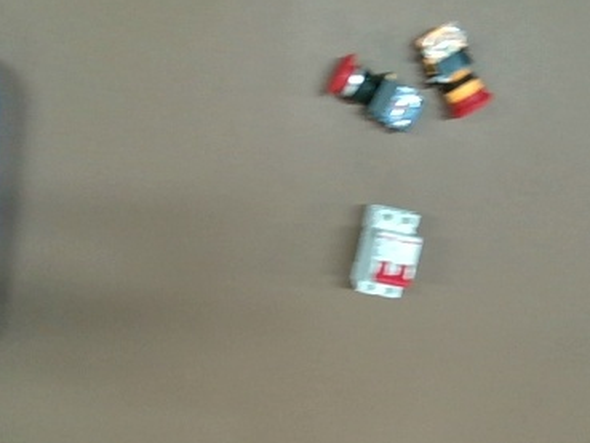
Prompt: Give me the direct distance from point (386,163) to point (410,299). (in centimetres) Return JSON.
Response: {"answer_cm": 13.4}

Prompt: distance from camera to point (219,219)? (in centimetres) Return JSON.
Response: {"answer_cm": 56.9}

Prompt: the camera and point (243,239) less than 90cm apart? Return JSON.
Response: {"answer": true}

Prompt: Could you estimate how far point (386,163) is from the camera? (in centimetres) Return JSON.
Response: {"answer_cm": 57.1}

